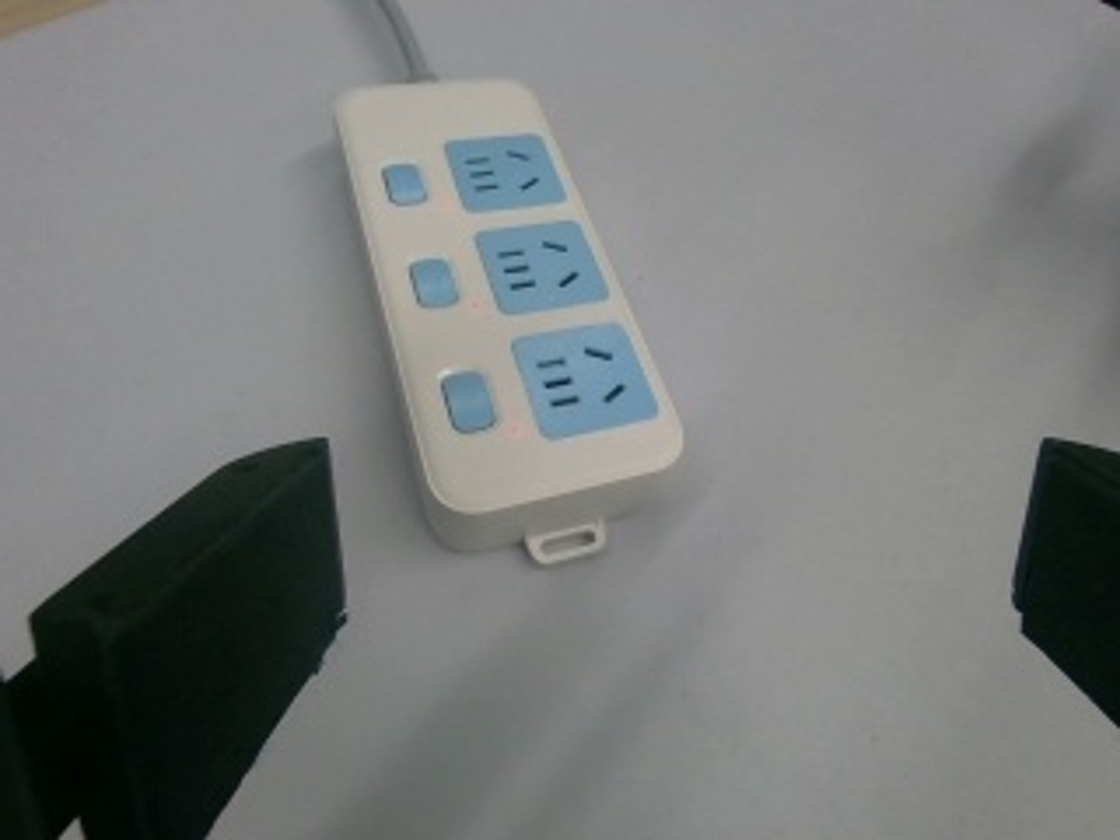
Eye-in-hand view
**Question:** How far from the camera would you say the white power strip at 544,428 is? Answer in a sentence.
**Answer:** From where the picture was taken, the white power strip at 544,428 is about 20.6 centimetres away.

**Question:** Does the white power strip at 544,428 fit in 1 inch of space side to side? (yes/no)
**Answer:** No

